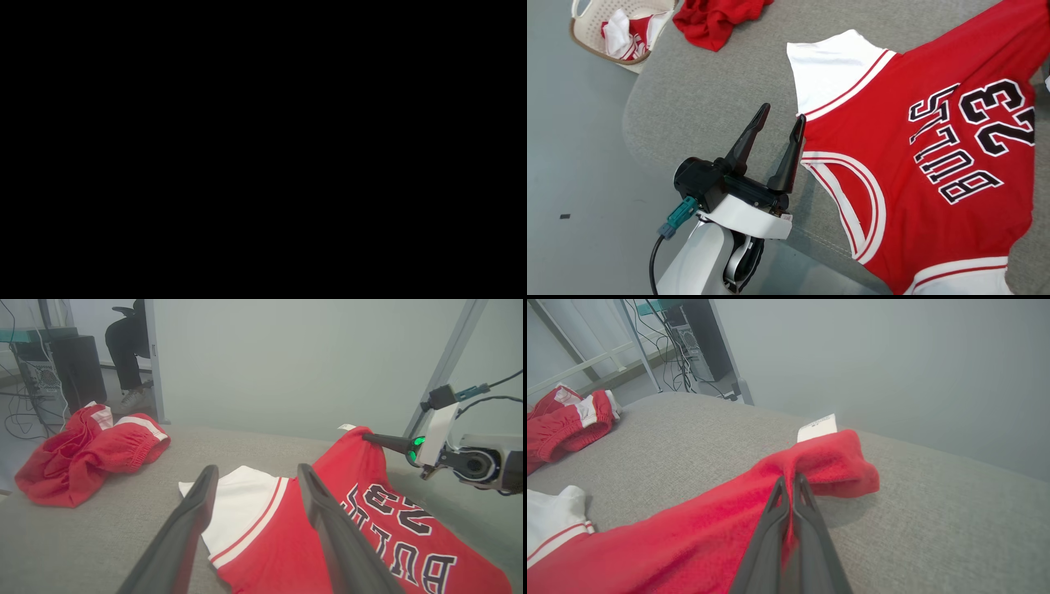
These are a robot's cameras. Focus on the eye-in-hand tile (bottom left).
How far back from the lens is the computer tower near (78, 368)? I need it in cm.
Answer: About 117.4 centimeters from the camera.
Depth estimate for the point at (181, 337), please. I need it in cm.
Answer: Close to 65.4 centimeters.
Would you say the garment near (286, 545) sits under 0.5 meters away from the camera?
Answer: Yes
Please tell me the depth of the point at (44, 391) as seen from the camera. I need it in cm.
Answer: I'd say 105.1 centimeters.
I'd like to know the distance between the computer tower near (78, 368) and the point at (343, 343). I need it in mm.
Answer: Somewhere around 1494 millimeters.
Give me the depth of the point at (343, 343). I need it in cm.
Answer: 65.3 centimeters.
